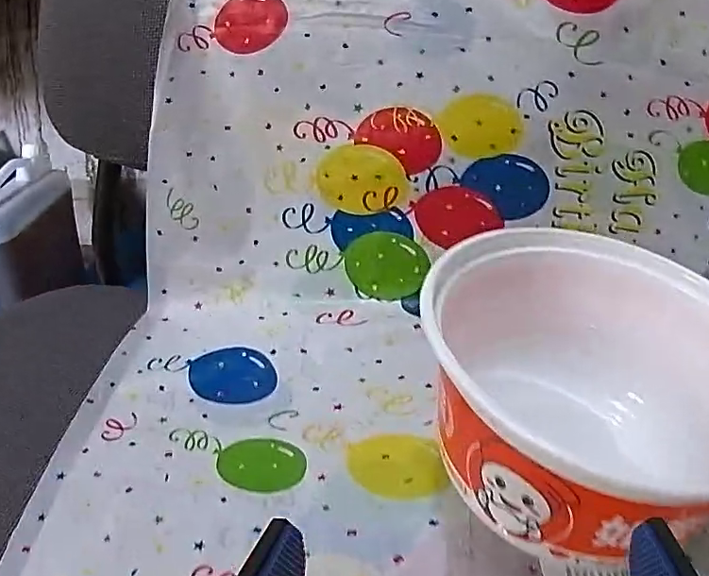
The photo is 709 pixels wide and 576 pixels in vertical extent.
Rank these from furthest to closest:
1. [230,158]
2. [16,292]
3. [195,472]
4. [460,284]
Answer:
[16,292] → [230,158] → [195,472] → [460,284]

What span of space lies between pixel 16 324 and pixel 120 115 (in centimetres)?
15.5

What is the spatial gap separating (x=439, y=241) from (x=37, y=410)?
26.2cm

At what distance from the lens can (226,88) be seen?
0.35 metres

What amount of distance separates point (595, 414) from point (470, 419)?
0.11 m

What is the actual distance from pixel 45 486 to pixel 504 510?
8.61 inches

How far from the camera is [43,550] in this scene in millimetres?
216

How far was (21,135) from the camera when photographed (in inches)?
39.35

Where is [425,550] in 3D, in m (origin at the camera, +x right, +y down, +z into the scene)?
(0.027, 0.107, 0.219)

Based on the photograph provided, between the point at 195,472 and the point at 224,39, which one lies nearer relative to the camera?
the point at 195,472

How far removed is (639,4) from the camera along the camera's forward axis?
279 millimetres

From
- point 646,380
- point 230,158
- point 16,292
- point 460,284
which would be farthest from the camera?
point 16,292

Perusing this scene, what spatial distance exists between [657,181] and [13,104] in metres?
1.13

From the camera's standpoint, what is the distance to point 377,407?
0.992 feet

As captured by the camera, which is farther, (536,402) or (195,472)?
(195,472)

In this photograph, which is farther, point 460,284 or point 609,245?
point 609,245

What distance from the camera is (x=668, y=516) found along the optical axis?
139 millimetres

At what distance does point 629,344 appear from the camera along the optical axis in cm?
24.1

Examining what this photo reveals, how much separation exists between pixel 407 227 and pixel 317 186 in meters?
0.06

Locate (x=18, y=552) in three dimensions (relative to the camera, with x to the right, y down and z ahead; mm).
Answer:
(-159, 109, 213)

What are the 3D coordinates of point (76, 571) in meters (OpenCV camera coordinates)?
(-0.126, 0.113, 0.209)

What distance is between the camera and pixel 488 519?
182 millimetres

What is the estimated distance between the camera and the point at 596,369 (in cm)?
24.6
